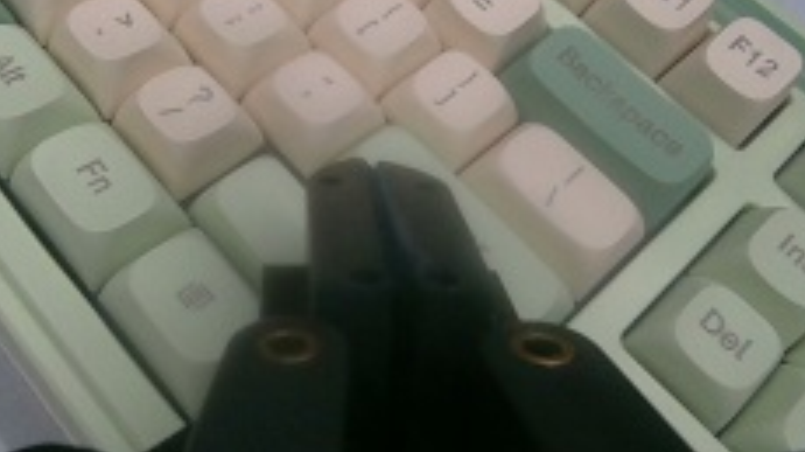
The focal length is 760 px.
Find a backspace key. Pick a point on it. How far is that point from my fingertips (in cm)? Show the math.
Where the fingertips would meet: pixel (366, 251), depth ~ 11.2 cm
Backspace key: pixel (621, 120), depth ~ 12.5 cm
Forward = object depth - fingertip depth = 12.5 - 11.2 = 1.3 cm
Right of the fingertips ~ 4.3 cm
Down from the fingertips ~ -2.1 cm
Distance = sqrt(forward**2 + right**2 + down**2) = sqrt(1.3**2 + 4.3**2 + (-2.1)**2) = 5.0 cm
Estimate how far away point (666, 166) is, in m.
0.12
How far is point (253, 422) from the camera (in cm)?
6.2
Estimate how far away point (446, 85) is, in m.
0.13
